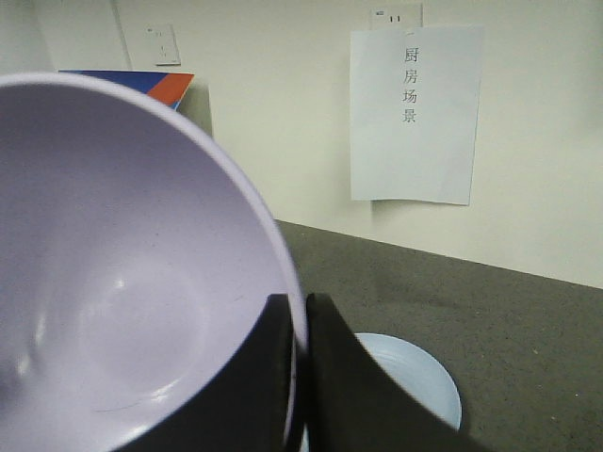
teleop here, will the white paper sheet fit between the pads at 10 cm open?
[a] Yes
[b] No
b
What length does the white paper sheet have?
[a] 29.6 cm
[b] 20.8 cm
a
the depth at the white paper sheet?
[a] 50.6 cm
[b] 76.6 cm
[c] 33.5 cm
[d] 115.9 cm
b
